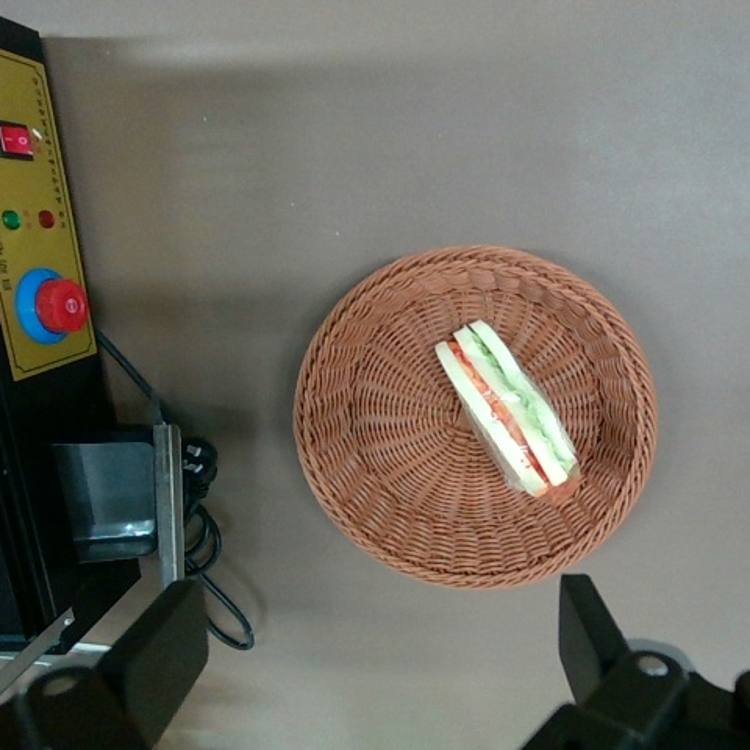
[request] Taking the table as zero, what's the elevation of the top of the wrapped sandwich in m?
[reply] 0.132 m
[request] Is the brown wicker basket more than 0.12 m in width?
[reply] yes
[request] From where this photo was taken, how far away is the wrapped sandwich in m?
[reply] 0.438 m
